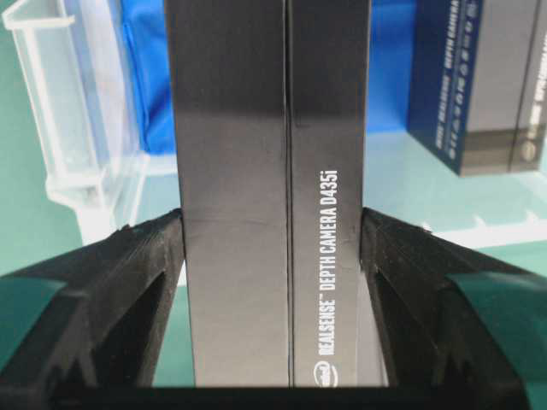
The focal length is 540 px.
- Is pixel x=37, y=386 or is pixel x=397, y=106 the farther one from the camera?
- Pixel x=397, y=106
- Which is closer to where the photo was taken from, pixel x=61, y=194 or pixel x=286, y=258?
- Pixel x=286, y=258
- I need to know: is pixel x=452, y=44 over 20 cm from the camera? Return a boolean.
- True
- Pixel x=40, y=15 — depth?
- ~21.6 cm
